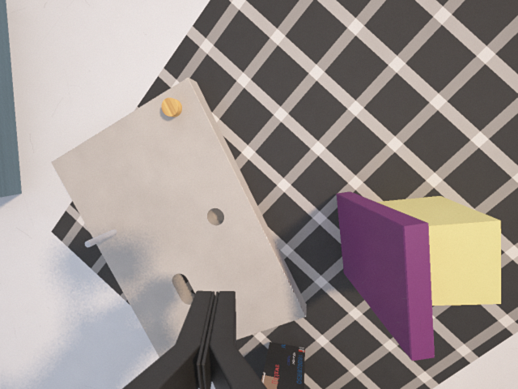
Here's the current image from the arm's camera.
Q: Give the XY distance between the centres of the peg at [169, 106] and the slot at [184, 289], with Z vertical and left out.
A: 15 cm
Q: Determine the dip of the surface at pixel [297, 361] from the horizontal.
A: 90 degrees
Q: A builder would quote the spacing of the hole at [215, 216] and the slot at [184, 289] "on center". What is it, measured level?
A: 7 cm
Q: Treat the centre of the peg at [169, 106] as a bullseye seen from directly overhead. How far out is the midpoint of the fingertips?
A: 12 cm
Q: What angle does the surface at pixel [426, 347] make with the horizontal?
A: 12 degrees
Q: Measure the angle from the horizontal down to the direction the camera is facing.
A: 75 degrees
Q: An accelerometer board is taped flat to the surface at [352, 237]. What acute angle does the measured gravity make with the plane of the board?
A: 12 degrees
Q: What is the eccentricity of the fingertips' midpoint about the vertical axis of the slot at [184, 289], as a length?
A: 8 cm
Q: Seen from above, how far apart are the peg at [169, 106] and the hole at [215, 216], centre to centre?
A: 9 cm
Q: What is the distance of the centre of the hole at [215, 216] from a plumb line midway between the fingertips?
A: 4 cm
